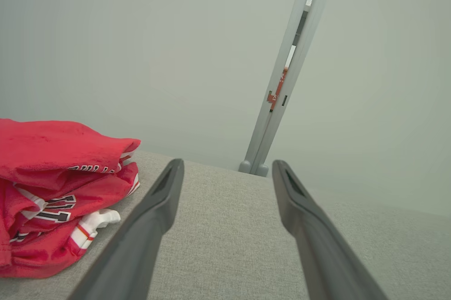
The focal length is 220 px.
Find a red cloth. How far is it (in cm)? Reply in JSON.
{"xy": [8, 163], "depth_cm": 17.3}
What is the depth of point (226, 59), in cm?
64.7
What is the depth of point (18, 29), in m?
0.604
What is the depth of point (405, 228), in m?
0.413
